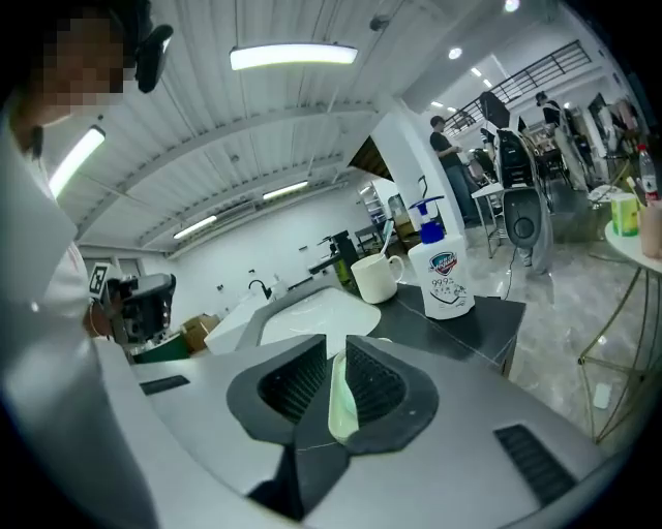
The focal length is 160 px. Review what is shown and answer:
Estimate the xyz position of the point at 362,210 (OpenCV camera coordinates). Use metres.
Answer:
(1.038, -1.675, 5.145)

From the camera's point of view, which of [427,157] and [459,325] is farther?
[427,157]

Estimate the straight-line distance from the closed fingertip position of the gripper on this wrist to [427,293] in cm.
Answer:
16.8

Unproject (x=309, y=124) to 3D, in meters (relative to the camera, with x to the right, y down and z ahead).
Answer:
(-0.382, -2.311, 2.173)

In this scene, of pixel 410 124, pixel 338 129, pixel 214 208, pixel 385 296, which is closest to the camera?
pixel 385 296

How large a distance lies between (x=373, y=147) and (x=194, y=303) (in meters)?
6.78

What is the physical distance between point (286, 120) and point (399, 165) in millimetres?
2178

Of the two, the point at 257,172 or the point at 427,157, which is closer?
the point at 427,157

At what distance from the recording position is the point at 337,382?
0.15 m

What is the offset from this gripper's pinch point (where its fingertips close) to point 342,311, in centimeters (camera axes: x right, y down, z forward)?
(3.5, 8.1, 28.1)

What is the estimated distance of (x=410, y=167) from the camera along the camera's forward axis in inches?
100.36

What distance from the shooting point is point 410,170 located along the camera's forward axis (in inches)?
101.57

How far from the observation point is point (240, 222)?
4234 millimetres

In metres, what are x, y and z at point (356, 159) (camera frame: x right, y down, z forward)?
(0.662, -2.730, 3.829)

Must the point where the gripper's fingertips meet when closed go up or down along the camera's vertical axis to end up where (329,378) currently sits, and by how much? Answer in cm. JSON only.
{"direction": "down", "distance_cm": 11.1}

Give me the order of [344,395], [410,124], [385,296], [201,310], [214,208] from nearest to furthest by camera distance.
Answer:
[344,395] → [385,296] → [410,124] → [214,208] → [201,310]

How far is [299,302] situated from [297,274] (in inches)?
167.64

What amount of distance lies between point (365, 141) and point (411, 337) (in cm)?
413.4

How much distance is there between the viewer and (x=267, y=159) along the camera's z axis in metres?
2.66

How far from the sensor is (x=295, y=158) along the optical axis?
3.05 metres

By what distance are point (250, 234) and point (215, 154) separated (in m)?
2.86

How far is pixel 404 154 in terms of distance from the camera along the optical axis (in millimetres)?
2460

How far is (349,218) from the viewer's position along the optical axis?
5043 millimetres

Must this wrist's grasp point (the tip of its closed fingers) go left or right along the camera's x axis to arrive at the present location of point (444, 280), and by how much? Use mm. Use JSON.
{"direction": "right", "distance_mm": 153}

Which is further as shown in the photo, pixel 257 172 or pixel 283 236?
pixel 283 236

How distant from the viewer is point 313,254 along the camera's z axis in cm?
490.9

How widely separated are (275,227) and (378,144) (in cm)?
358.8
